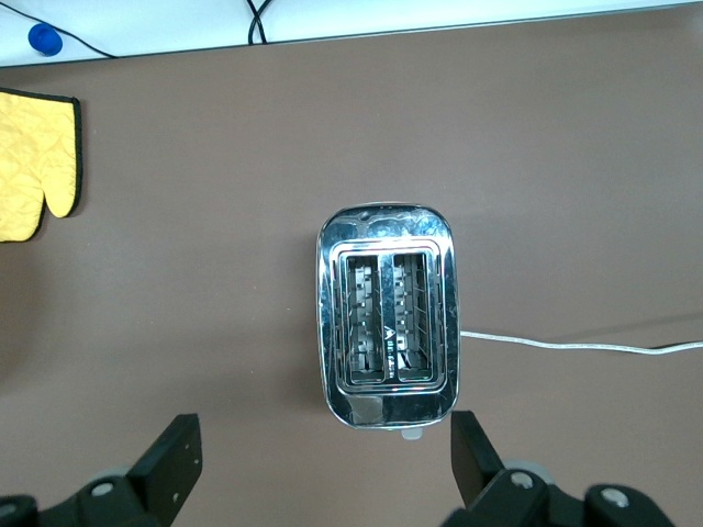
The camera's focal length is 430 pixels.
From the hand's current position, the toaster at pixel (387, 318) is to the right.
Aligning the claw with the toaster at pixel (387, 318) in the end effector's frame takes 0.049 m right and 0.033 m down.
